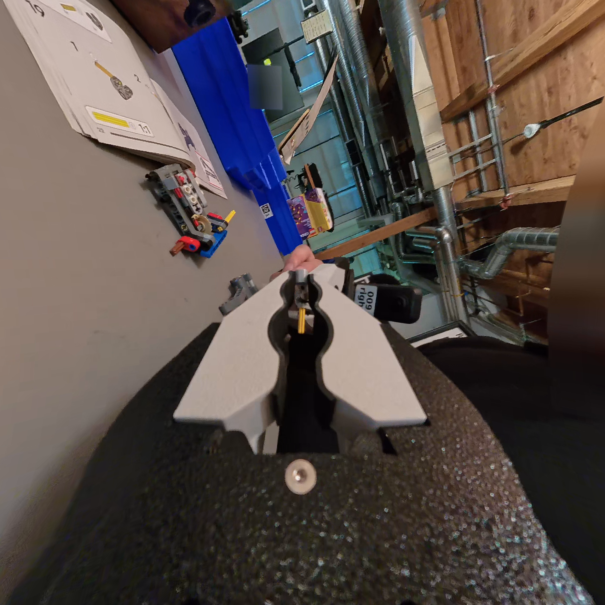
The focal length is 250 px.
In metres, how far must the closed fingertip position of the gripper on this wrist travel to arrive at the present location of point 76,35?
0.21

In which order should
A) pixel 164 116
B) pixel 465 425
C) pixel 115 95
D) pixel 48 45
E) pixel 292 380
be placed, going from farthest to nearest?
pixel 292 380, pixel 164 116, pixel 115 95, pixel 48 45, pixel 465 425

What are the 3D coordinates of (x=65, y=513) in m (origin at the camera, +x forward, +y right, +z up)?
(0.078, -0.073, -0.065)

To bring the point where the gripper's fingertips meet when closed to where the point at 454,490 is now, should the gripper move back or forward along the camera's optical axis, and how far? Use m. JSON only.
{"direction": "back", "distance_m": 0.104}

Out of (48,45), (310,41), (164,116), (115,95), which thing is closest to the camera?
(48,45)

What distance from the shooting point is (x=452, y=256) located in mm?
3501

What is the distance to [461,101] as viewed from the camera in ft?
10.08

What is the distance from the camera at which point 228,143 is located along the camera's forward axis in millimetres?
448

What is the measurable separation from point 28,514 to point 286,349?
1.096 ft

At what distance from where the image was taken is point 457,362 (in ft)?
1.12

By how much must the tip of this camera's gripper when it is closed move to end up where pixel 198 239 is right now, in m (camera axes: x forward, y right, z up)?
(0.059, -0.086, 0.038)

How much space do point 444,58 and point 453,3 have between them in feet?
1.57

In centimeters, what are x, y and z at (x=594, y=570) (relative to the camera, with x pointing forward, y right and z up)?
(15.8, 18.2, -16.7)

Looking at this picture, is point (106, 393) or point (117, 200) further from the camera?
point (117, 200)

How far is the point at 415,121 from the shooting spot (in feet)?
10.74

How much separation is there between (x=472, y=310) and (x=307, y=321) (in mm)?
4959

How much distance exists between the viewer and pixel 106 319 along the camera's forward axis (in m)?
0.12

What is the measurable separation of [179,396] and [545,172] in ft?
13.66

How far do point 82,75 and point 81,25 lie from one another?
1.71 inches

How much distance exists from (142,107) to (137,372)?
0.20 meters

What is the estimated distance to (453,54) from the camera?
11.031 feet

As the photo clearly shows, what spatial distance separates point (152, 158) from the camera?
0.20m

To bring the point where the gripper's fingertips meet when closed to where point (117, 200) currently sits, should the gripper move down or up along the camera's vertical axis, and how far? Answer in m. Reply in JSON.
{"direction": "up", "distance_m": 0.048}

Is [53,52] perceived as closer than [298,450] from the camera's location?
Yes

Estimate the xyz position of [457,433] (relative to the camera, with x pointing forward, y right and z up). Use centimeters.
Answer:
(6.1, 3.7, -3.2)

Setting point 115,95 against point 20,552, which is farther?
point 115,95

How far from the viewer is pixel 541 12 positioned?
7.572 feet
